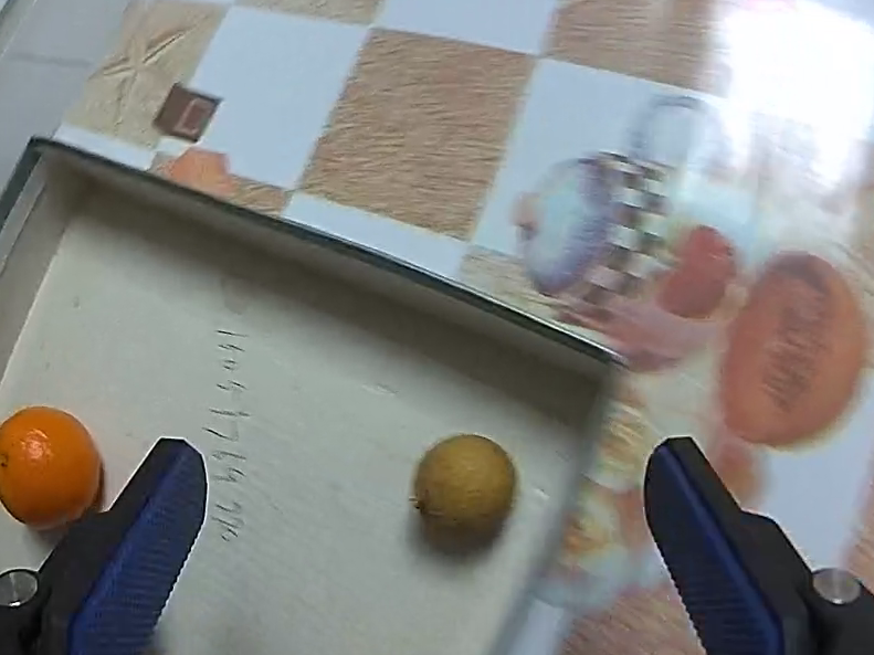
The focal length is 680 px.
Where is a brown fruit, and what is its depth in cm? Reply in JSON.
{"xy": [463, 478], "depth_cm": 15.1}
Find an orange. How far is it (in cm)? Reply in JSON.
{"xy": [44, 464], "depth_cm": 17.3}
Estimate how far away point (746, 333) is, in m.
0.163
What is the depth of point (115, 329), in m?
0.214
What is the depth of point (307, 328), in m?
0.194
